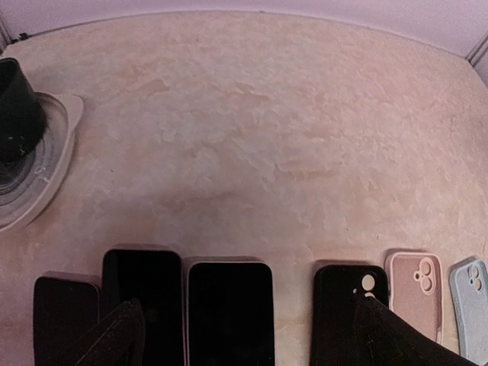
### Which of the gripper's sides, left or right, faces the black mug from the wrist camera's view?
left

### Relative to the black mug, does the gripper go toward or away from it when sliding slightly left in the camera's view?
toward

